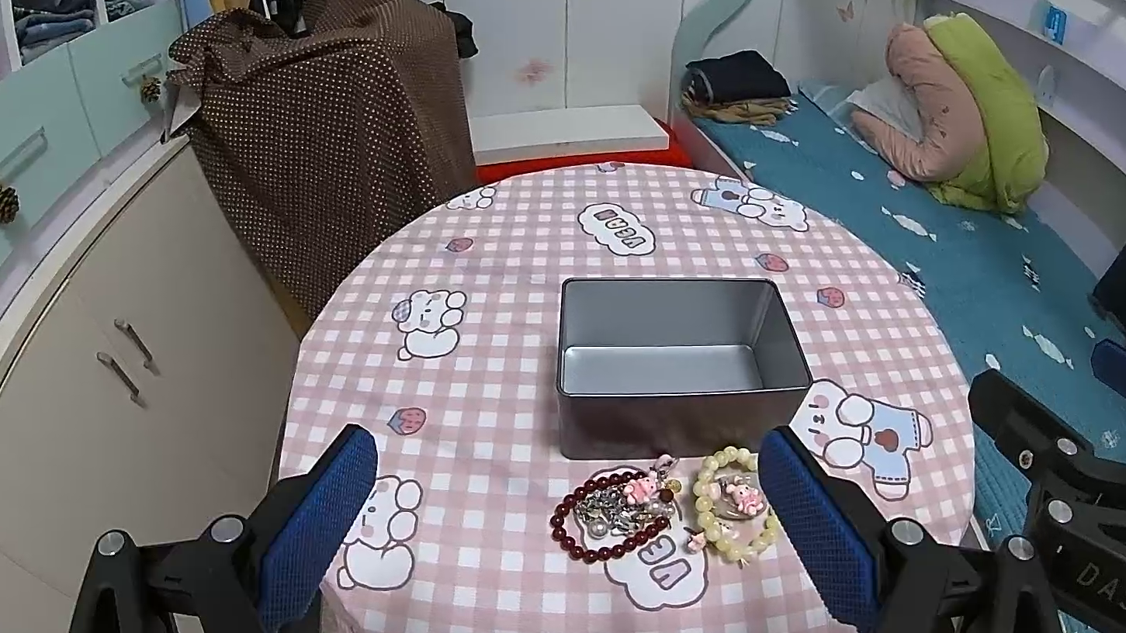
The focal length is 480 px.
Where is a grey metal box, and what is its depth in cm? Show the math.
Position in the image: (664, 365)
Endpoints: (684, 278), (684, 456)
Apparent size = 456 - 278 = 178 px
Real size ≈ 11.5 cm
Distance = focal length · real size / apparent size = 480 · 11.5 / 178 = 31.0 cm
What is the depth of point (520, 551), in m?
0.239
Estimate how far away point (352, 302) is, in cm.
39.5
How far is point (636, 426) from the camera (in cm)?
25.8
